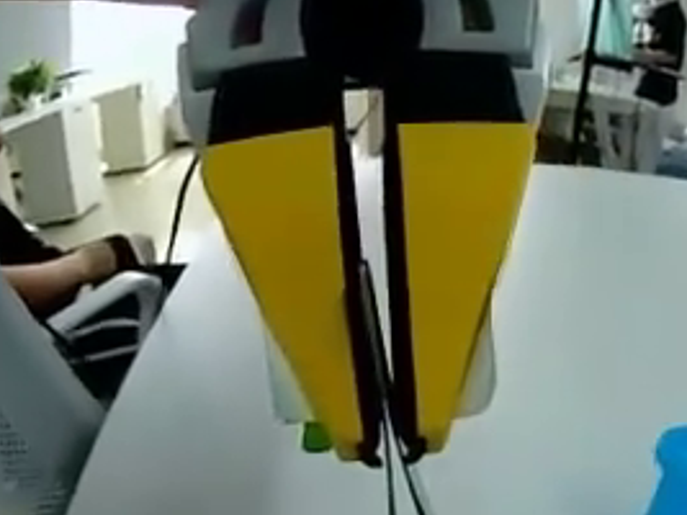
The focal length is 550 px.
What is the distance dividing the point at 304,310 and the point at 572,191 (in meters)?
0.588

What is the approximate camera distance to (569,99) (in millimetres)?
1992

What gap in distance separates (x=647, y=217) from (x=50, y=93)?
3724mm

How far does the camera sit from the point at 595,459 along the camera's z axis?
0.213 m

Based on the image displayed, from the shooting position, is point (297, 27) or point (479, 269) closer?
point (479, 269)

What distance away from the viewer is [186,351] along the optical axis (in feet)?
1.036

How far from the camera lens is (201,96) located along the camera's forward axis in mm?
100

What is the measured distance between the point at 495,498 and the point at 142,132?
4.002m

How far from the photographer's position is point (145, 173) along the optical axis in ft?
12.425

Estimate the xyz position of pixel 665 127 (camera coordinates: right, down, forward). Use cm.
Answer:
(137.6, -65.7, 209.4)

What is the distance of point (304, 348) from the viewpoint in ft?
0.247

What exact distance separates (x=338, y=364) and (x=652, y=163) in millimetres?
2461

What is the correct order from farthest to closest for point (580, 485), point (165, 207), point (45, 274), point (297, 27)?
point (165, 207)
point (45, 274)
point (580, 485)
point (297, 27)

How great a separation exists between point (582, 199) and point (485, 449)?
430mm

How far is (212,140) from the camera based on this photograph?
9.1 cm

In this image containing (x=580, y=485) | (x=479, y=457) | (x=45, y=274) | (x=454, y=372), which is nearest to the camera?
(x=454, y=372)

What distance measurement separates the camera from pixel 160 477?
0.221 m

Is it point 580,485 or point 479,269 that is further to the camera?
point 580,485

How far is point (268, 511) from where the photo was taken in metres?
0.201

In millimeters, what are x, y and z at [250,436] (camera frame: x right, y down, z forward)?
(-45, 81, 243)

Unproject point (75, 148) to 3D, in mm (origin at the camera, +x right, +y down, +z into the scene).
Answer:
(-1629, -731, 2995)

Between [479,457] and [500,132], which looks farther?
[479,457]

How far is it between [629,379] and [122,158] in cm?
405.0
